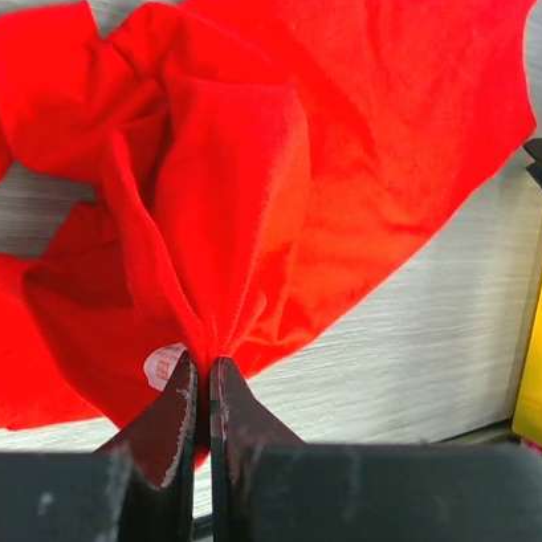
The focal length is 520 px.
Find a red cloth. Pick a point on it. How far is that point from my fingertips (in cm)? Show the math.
Where the fingertips would meet: pixel (208, 361), depth ≈ 14.9 cm
Red cloth: pixel (276, 142), depth ≈ 21.3 cm
Forward = object depth - fingertip depth = 21.3 - 14.9 = 6.4 cm
Right of the fingertips ≈ 2.6 cm
Down from the fingertips ≈ -8.2 cm
Total distance = √(forward² + right² + down²) = √(6.4² + 2.6² + (-8.2)²) = 10.7 cm
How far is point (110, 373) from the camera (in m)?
0.247
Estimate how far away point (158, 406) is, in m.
0.101
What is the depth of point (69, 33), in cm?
25.7
